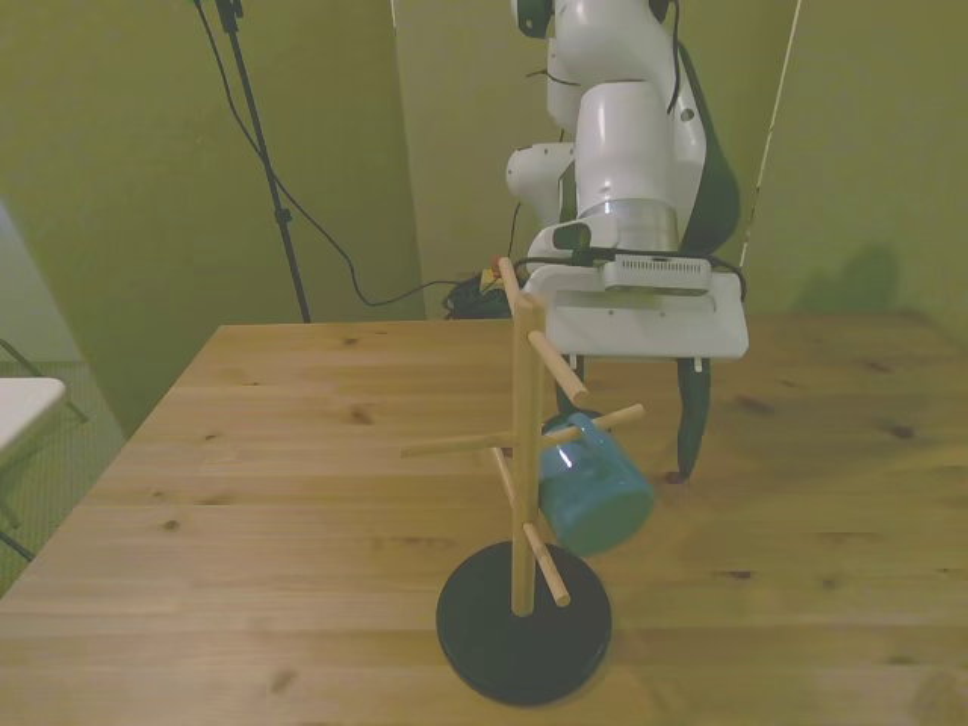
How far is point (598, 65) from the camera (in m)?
0.66
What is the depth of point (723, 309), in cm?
50.6
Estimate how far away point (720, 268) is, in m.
0.53
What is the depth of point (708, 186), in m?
0.57
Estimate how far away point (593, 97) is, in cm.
52.6
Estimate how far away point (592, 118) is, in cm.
52.0
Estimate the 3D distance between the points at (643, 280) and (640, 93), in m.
0.16
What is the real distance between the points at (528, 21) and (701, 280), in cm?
50.5
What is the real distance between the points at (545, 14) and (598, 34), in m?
0.19
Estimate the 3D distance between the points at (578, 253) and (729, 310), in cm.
14.1
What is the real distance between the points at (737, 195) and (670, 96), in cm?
14.3
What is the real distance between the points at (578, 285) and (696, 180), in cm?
18.7
